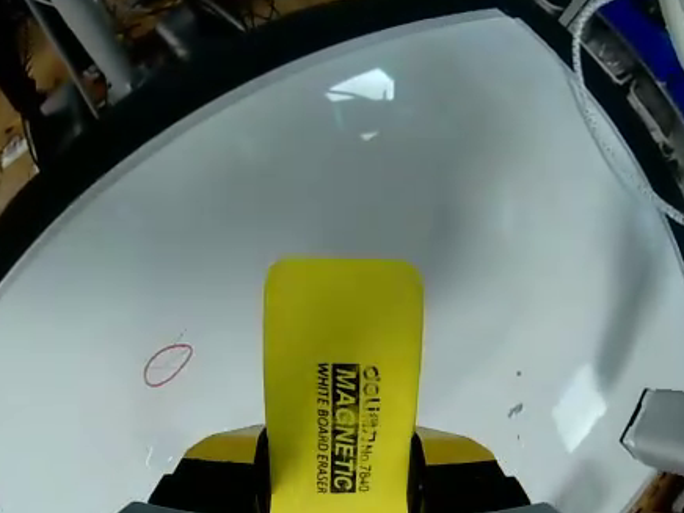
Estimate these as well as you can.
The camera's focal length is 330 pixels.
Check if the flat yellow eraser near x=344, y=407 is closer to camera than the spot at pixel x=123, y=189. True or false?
true

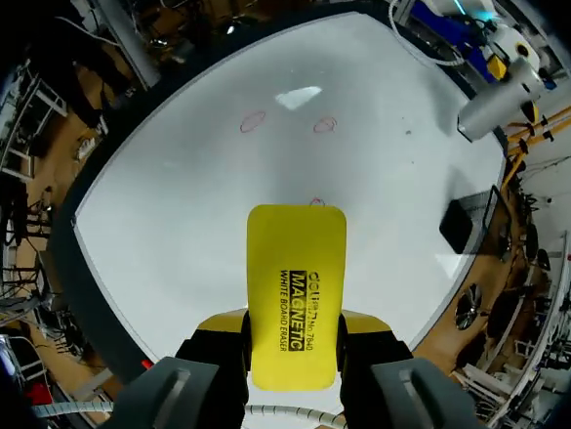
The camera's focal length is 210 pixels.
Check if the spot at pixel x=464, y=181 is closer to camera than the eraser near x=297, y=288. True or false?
false

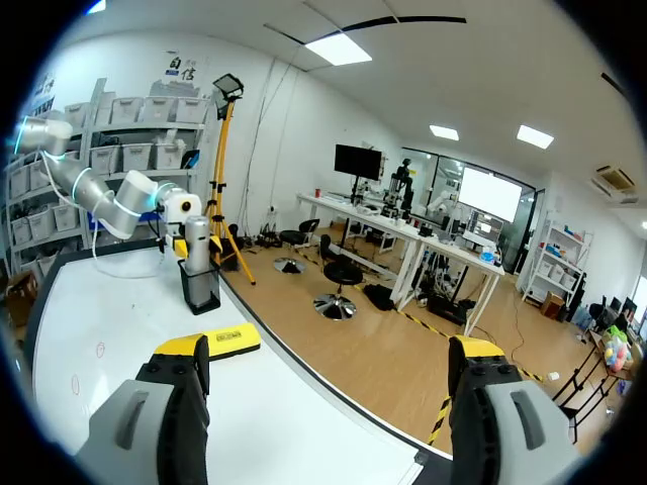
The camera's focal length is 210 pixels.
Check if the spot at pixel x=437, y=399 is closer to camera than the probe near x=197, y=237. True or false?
false

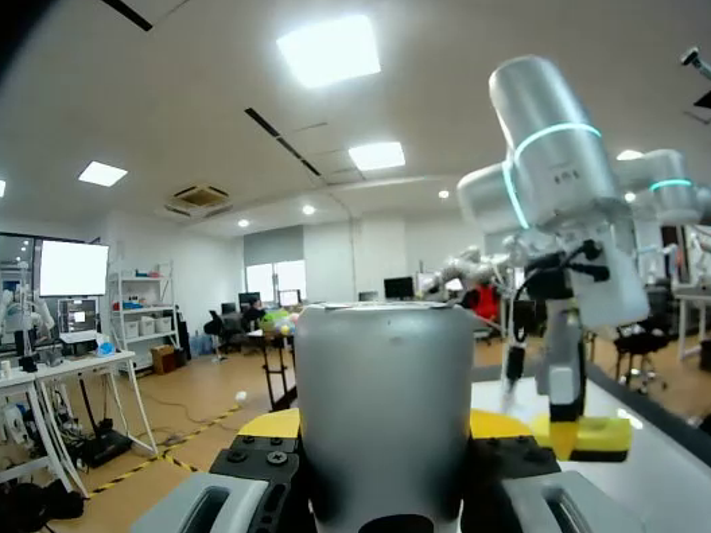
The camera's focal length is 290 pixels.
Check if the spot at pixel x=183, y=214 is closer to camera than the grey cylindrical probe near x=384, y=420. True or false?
false

